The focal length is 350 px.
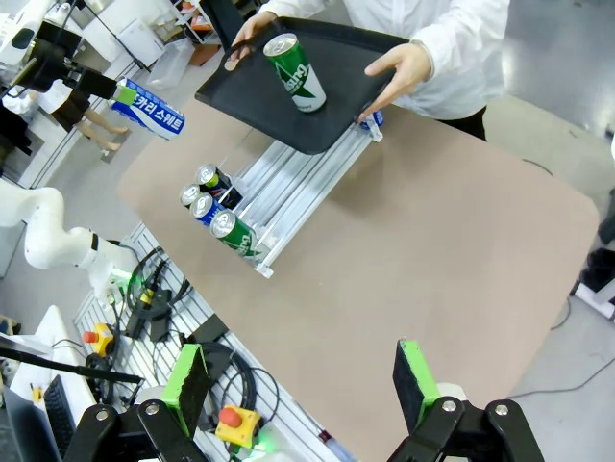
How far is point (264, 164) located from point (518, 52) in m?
2.00

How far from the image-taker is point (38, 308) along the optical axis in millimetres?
2569

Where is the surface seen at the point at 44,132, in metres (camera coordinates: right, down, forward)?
(-3.191, -1.305, 3.226)

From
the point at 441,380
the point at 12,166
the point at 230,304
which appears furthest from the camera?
the point at 12,166

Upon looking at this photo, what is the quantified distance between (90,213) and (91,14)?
2.41 m

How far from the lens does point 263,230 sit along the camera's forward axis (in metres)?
0.70

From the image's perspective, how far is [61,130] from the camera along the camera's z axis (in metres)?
3.40

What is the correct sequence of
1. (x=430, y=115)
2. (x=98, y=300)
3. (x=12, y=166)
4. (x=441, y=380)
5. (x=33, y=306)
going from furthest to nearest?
(x=12, y=166), (x=33, y=306), (x=98, y=300), (x=430, y=115), (x=441, y=380)

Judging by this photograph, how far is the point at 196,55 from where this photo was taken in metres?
3.19

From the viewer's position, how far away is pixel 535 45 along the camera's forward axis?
168.0 centimetres

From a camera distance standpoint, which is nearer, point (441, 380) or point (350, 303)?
point (441, 380)

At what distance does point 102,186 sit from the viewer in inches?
111.71

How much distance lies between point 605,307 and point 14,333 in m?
4.60

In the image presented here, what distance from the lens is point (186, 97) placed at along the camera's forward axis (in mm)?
2870

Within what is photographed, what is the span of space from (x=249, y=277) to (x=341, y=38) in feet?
1.66

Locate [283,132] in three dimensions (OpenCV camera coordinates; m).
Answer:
(-0.040, -0.180, 0.565)

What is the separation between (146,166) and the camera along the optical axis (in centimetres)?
101.4

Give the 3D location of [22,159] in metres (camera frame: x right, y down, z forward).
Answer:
(-3.477, -0.984, 3.146)

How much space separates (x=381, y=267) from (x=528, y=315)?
0.864ft

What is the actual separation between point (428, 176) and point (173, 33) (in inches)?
157.52

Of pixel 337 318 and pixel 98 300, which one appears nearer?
pixel 337 318

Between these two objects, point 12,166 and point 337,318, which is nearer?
point 337,318

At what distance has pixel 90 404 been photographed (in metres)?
0.82
